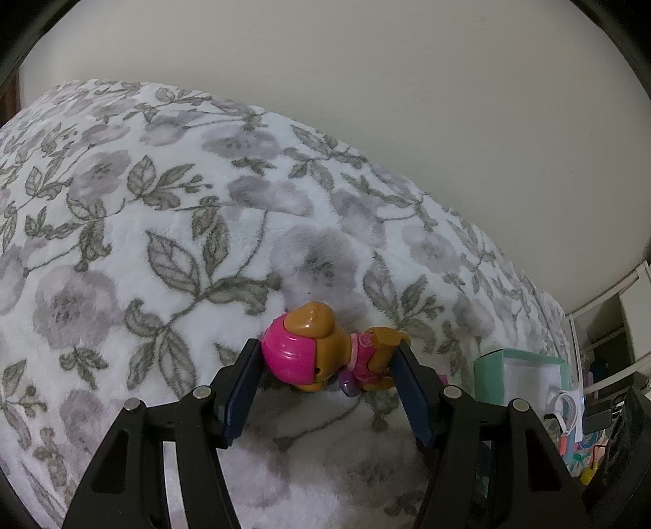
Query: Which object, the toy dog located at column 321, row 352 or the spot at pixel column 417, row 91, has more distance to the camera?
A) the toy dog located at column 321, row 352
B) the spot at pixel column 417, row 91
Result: B
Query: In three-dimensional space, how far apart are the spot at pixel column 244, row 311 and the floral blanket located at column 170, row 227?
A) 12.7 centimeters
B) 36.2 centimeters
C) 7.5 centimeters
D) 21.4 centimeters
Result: C
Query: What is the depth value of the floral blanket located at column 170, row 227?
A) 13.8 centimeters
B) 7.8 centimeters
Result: A
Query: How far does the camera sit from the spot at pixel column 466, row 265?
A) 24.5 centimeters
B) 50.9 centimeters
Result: A
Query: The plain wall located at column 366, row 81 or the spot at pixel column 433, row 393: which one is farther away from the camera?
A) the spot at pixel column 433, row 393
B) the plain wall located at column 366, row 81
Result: B
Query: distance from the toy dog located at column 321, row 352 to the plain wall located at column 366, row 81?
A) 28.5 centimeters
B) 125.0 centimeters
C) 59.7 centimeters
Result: A
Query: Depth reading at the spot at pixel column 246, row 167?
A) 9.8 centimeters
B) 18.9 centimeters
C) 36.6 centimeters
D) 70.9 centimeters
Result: B
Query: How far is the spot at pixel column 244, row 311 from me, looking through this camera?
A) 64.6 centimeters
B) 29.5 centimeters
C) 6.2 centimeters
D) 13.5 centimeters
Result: D
